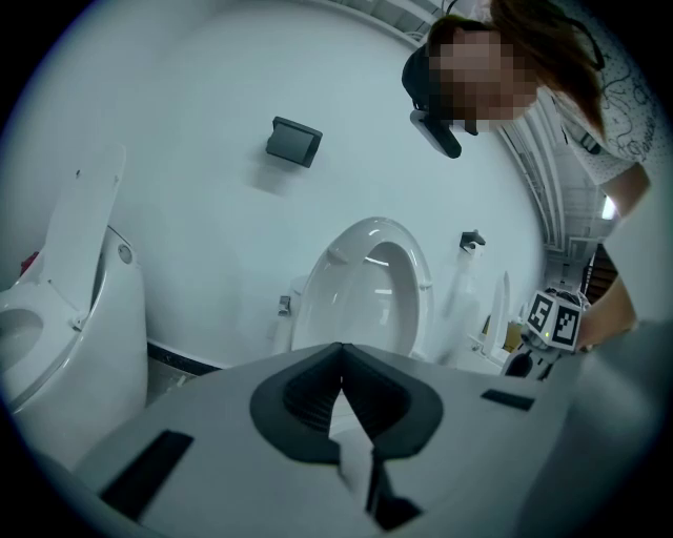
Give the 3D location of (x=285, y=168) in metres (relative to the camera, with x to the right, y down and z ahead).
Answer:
(-0.195, -0.373, 0.519)

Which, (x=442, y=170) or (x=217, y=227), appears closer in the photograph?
(x=217, y=227)

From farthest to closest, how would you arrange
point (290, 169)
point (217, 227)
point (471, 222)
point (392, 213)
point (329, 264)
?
point (471, 222) → point (392, 213) → point (290, 169) → point (217, 227) → point (329, 264)

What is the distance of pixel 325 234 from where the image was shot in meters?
0.598

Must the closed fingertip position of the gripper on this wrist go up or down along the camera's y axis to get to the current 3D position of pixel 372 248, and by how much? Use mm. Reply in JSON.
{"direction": "up", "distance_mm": 97}

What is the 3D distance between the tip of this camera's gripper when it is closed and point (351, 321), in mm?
258

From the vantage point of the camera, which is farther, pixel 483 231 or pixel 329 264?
pixel 483 231

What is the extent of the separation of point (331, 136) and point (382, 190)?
12.46 inches

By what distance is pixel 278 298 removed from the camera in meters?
0.578

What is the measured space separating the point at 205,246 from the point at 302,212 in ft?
1.245

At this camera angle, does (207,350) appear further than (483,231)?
No

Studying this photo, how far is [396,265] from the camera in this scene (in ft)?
1.278

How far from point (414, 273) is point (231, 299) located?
0.620 m

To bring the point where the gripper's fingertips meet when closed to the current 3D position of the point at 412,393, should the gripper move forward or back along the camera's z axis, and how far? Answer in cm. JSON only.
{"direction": "back", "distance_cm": 6.1}

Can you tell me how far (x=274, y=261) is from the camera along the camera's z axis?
1.827 feet

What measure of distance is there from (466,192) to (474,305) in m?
0.861

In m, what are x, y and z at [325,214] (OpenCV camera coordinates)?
(-0.048, -0.205, 0.587)

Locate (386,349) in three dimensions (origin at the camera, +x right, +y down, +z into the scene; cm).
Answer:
(12.7, 21.2, 38.0)

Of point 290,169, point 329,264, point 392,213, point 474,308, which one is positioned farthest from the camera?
point 474,308

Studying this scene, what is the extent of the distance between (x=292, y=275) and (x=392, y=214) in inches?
19.76

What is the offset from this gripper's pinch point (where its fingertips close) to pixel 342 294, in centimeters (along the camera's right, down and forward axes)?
(0.1, -0.1, 20.2)

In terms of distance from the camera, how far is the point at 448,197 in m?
0.768

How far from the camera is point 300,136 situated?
0.425 metres

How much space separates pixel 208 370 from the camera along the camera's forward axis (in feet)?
1.694

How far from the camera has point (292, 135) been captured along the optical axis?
0.418 meters

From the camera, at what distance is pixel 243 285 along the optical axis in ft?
1.752

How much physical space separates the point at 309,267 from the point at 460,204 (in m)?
0.977
